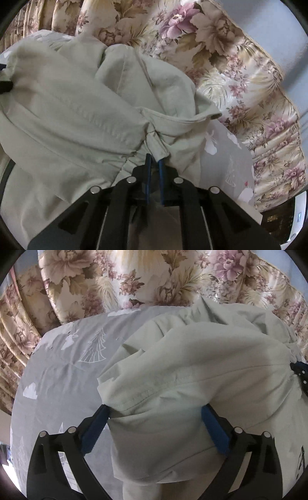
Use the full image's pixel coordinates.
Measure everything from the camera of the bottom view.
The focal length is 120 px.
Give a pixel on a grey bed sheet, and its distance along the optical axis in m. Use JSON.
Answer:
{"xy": [63, 365], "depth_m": 0.166}

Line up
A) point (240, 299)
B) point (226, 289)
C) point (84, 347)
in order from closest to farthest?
1. point (84, 347)
2. point (226, 289)
3. point (240, 299)

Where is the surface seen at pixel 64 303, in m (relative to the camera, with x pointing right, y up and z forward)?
(-0.255, 0.199, 0.223)

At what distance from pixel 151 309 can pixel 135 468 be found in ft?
0.93

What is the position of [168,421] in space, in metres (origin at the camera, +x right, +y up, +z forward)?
(0.013, -0.046, 0.106)

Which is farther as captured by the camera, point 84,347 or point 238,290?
point 238,290

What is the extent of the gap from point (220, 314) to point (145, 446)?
0.20 m

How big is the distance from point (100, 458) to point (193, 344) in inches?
5.84

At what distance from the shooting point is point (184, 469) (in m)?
0.08

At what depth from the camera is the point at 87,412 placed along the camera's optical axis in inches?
4.90

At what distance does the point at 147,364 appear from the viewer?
0.324ft

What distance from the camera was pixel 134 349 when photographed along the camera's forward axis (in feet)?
0.53

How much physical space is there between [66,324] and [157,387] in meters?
0.33

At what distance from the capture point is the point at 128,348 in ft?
0.53

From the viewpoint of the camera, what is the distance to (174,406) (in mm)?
106

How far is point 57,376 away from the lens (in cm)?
15.4

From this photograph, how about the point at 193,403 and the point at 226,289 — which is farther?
the point at 226,289

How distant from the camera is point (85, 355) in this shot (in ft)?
0.57

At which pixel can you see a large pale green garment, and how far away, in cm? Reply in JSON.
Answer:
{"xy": [192, 369], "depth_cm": 10.0}
